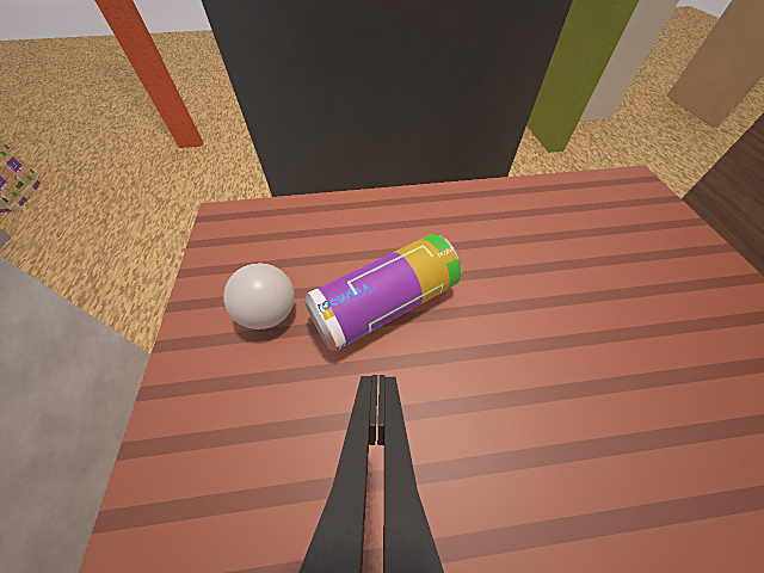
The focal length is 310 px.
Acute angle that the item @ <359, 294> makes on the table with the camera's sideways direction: 32 deg
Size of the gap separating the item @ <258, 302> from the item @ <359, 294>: 1.3 cm
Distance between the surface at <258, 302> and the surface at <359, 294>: 7.9 cm
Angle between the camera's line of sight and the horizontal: 54 deg
